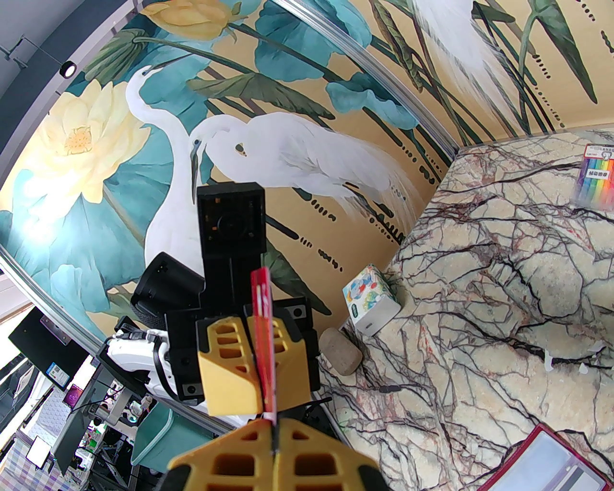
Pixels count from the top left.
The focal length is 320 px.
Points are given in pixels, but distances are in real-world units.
[INFO] the point at [465, 192]–the point at [230, 47] distance: 0.662 meters
[INFO] less depth (the point at [483, 301] vs the point at [233, 442]): The point at [233, 442]
[INFO] viewer distance to the point at [154, 394]: 0.456 meters
[INFO] deeper object, the point at [120, 154] vs the point at [148, 304]: The point at [120, 154]
[INFO] the point at [230, 47] camera depth: 0.687 meters
[INFO] the point at [465, 192] distance to camera: 0.620 meters
